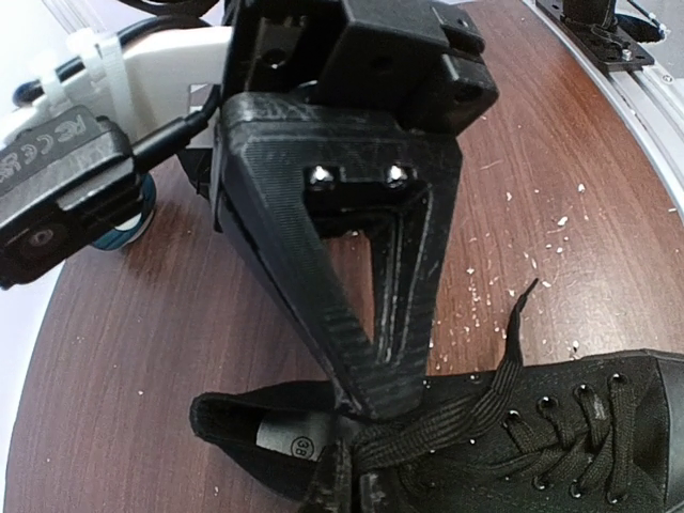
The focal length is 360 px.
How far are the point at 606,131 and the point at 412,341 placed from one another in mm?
260

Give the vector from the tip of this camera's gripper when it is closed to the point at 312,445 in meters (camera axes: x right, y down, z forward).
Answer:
(-0.021, 0.038, 0.075)

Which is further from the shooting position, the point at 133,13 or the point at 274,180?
the point at 133,13

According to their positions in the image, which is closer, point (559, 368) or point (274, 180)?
point (274, 180)

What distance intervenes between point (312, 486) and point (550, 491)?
0.335 ft

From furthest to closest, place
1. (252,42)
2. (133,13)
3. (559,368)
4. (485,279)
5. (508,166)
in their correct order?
(133,13) → (508,166) → (485,279) → (559,368) → (252,42)

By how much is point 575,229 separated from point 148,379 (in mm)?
334

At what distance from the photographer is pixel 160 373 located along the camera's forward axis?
25.2 centimetres

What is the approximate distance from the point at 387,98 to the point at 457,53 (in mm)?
23

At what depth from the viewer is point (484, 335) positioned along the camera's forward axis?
0.187m

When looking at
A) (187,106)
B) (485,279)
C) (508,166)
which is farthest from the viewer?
(508,166)

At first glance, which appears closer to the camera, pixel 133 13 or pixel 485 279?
pixel 485 279

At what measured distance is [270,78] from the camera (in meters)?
0.078

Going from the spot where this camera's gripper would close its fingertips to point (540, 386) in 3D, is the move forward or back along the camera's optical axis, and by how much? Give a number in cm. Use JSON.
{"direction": "forward", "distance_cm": 3.2}

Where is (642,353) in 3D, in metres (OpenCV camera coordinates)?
(0.127, 0.037, 0.119)

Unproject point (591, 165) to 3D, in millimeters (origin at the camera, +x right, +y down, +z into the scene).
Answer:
(174, -74, 214)

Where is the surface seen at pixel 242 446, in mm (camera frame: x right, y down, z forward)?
(-46, 75, 133)

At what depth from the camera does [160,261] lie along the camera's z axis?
0.324 metres

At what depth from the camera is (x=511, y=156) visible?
0.243 m

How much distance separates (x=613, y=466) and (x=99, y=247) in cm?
45.0

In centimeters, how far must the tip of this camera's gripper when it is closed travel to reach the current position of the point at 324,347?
3.4

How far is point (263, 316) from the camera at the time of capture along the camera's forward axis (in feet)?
0.802

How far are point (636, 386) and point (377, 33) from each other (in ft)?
0.495

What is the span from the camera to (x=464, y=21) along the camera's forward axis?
0.258 feet

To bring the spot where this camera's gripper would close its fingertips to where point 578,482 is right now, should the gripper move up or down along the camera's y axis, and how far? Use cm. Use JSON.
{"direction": "down", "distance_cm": 2.9}

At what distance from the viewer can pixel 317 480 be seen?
7.0 centimetres

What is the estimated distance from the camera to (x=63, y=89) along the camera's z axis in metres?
0.061
